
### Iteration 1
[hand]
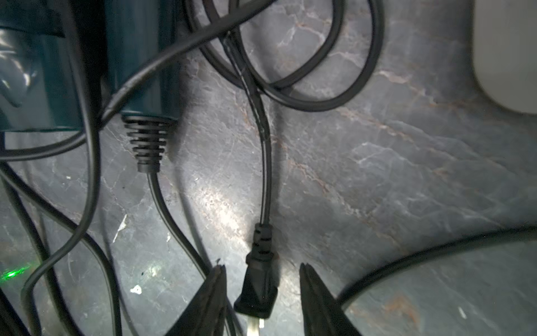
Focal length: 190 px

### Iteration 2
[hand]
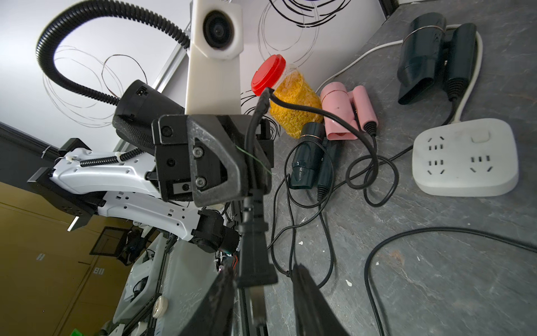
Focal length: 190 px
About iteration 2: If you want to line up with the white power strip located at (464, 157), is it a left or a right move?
right


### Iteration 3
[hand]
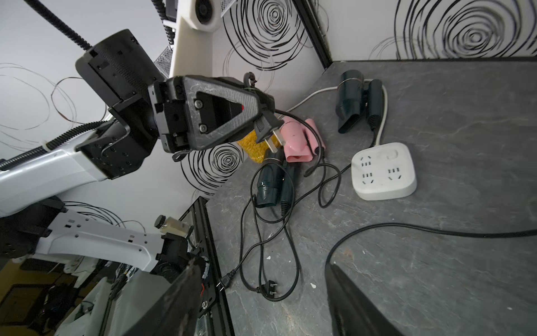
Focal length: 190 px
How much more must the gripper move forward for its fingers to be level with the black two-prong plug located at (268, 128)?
0.091 meters

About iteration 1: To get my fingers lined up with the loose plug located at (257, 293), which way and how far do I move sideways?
0.003 meters to the left

